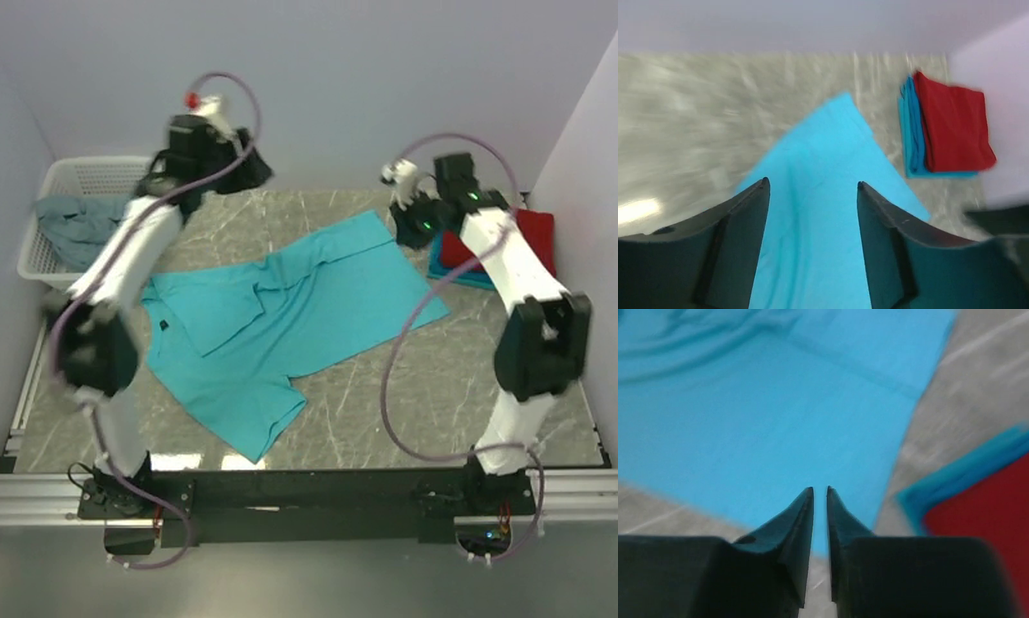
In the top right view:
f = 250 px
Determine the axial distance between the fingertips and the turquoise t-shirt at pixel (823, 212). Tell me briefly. About 117 mm.
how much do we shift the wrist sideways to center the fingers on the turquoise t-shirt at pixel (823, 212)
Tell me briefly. Something like 6 mm right.
